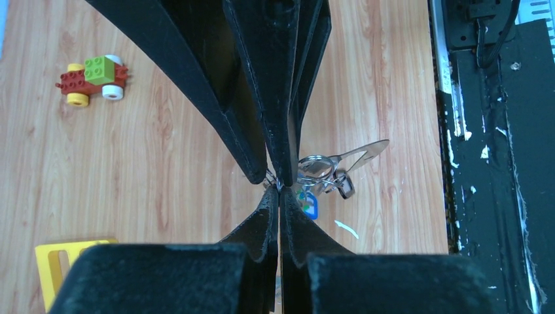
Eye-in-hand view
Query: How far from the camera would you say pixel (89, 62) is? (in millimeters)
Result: It's roughly 395 millimeters from the lens.
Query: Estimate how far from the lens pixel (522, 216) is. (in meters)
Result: About 0.30 meters.
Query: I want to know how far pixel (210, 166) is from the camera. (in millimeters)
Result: Close to 389 millimeters.
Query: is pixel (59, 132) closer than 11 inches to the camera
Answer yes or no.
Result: No.
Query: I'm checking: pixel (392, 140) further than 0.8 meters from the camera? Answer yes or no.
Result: No.
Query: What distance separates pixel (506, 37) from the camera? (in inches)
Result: I'd estimate 13 inches.
